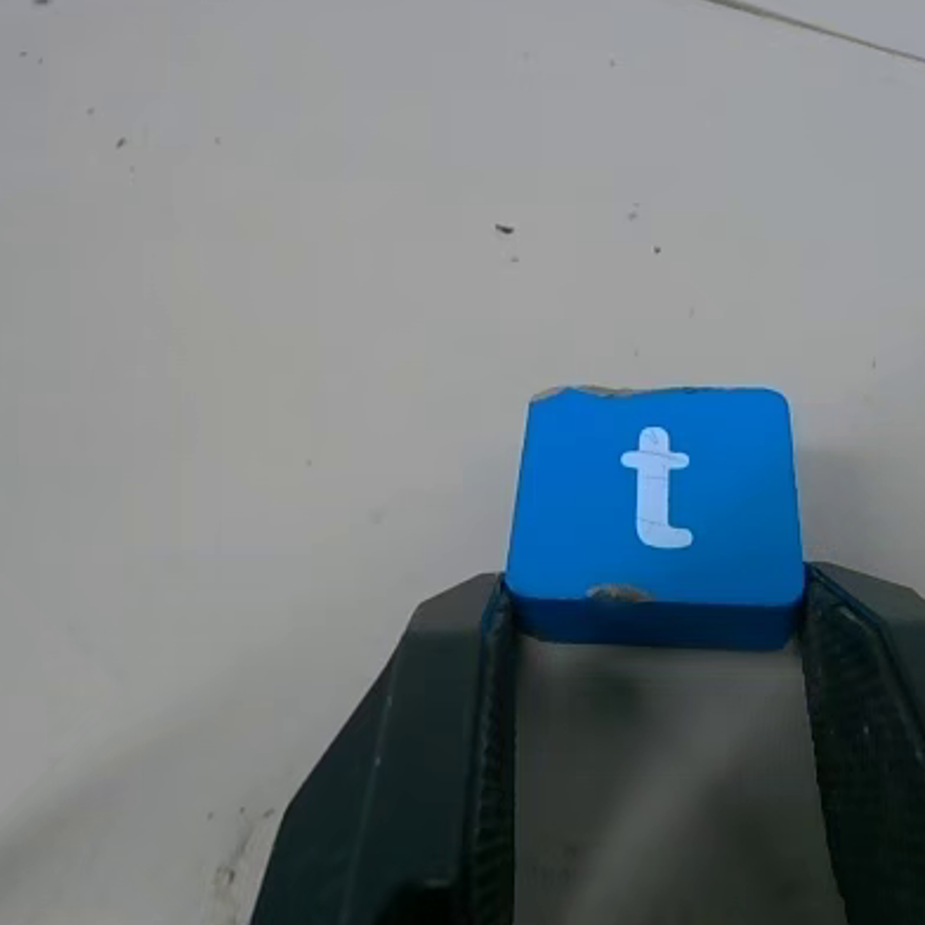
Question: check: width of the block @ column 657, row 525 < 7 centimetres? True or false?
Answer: true

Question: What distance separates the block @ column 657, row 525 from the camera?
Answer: 0.093 metres

